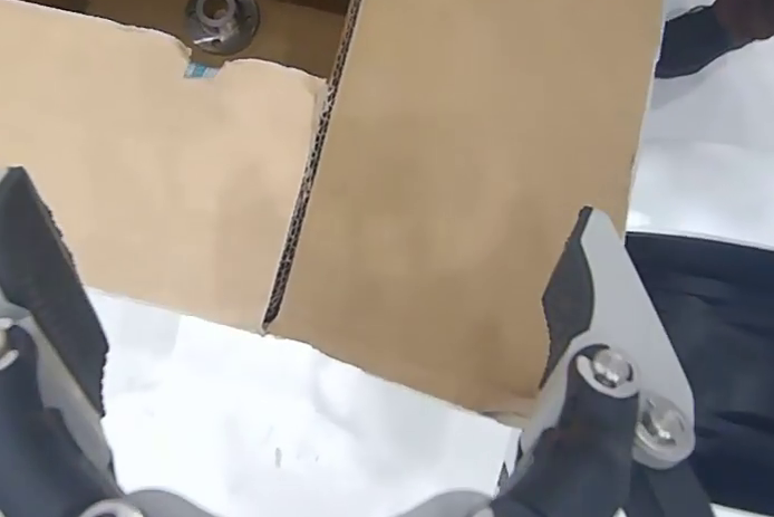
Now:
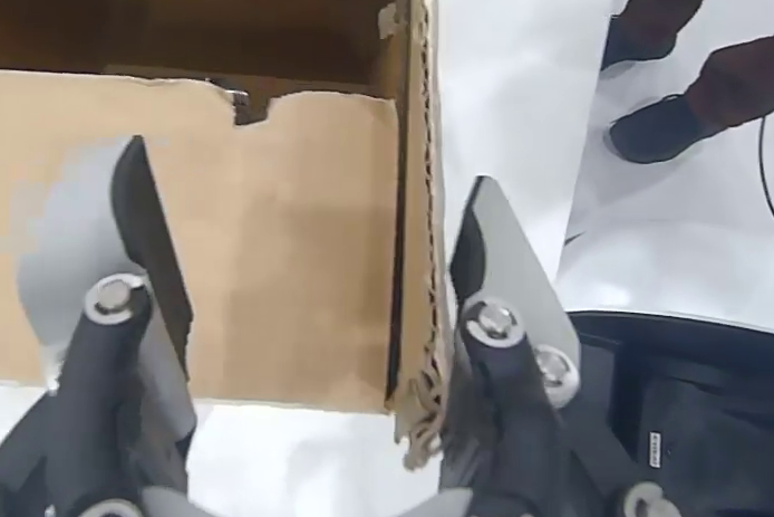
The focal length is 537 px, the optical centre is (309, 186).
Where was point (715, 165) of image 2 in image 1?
[738, 79]
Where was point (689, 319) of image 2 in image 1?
[700, 238]
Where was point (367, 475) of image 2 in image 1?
[395, 389]
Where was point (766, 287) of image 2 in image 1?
out of view
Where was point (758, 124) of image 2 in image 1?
out of view
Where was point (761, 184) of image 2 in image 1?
out of view
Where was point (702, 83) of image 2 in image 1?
out of view
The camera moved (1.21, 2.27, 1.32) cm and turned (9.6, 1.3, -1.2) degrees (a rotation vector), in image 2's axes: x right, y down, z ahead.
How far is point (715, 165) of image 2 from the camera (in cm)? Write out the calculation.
Same point in image 1: (738, 79)
Lens distortion: too large to triangulate
Depth ≈ 103.4 cm
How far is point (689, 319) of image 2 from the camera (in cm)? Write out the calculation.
Same point in image 1: (700, 238)
Lens distortion: too large to triangulate
Depth ≈ 61.0 cm
